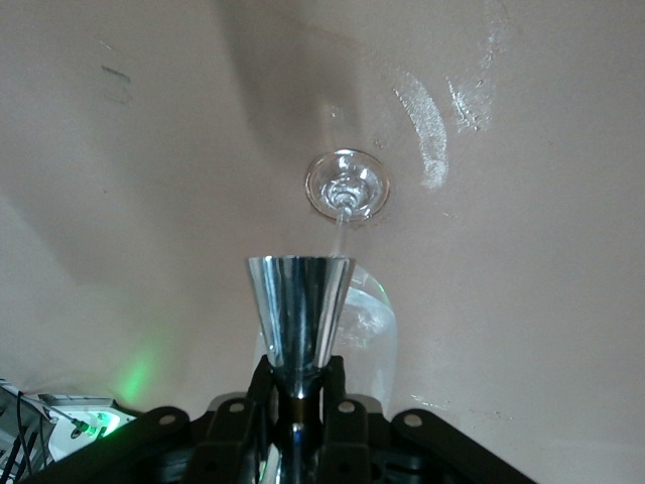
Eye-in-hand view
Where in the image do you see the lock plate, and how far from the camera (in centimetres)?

not in the image

What's the depth to point (338, 374), in centimetres? Leave out the unit.

14.4

What's nearer the camera in this picture, the jigger or point (340, 107)?

jigger

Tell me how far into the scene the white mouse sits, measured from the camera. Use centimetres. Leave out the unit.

not in view

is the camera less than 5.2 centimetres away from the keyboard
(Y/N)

not in view

between point (467, 171) and point (512, 363) which is further from camera

point (512, 363)

